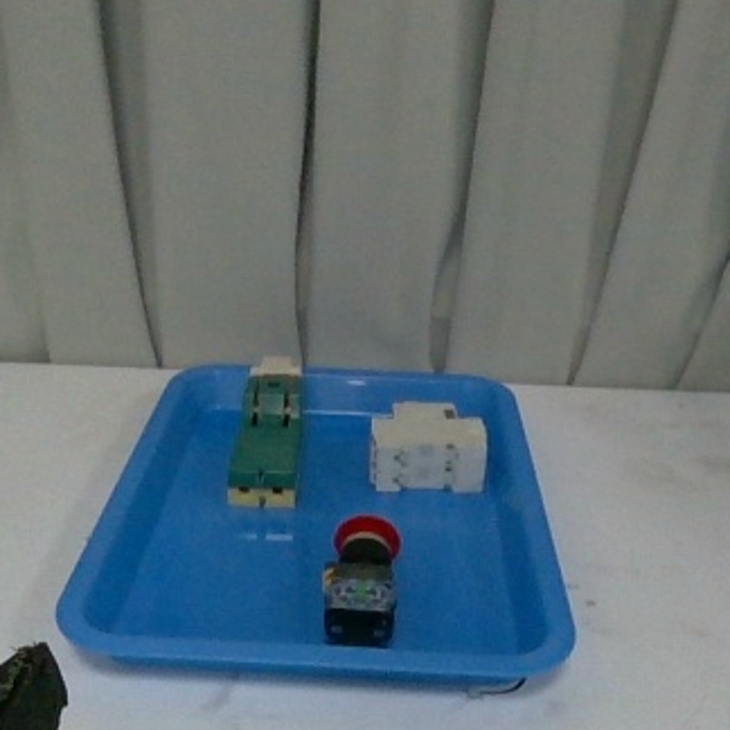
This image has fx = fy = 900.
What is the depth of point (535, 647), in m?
0.459
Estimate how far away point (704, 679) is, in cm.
46.9
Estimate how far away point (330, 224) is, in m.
0.664
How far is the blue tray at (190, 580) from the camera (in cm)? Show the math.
Real span ≈ 26.0 cm
Edges: (105, 511), (548, 535)
Span in pixels = √((548 - 105)² + (535 - 511)²) = 444 px
Depth = focal length · real span / span in pixels = 900 · 26.0 / 444 = 52.7 cm
